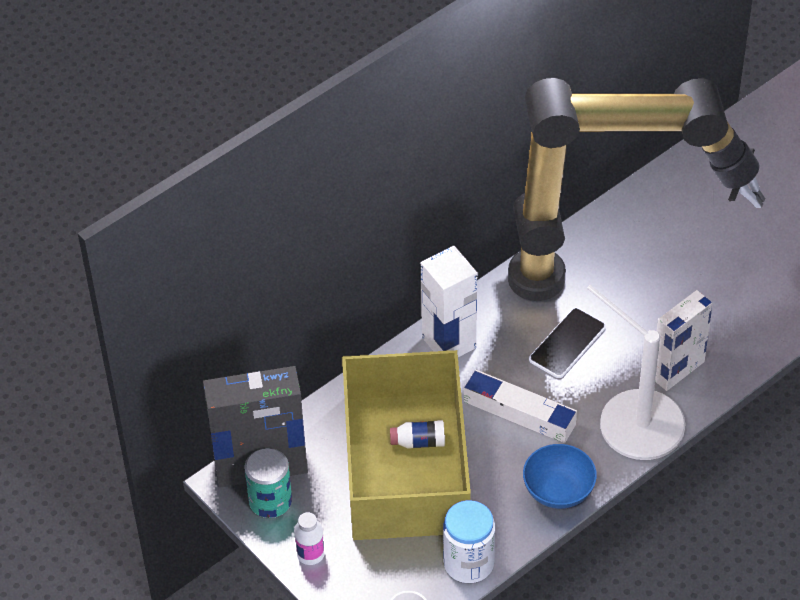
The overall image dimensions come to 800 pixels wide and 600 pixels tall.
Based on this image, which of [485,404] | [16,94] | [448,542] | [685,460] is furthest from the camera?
[16,94]

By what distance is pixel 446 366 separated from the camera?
390.9 centimetres

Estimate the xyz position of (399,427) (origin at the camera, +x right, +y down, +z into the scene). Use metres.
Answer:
(-0.001, 0.221, 3.881)

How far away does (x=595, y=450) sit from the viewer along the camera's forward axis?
12.765 feet

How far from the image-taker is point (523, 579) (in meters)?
4.44

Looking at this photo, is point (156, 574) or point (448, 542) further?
point (156, 574)

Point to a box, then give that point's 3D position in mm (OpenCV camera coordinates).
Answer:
(520, 406), at (210, 186, 3899)

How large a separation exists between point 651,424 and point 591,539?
0.65 meters

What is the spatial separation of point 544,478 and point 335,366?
628 millimetres

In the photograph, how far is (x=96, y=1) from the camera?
18.057 ft

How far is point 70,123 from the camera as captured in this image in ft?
17.21

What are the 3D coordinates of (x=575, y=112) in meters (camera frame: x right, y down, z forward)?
(0.295, -0.316, 3.764)

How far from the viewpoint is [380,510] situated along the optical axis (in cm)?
371.8

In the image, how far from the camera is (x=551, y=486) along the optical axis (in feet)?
12.60

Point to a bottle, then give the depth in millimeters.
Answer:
[309,539], 3699 millimeters

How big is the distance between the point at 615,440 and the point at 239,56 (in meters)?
1.86

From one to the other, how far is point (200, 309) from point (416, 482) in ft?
1.58

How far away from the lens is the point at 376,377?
3922 millimetres

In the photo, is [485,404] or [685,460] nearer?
[485,404]
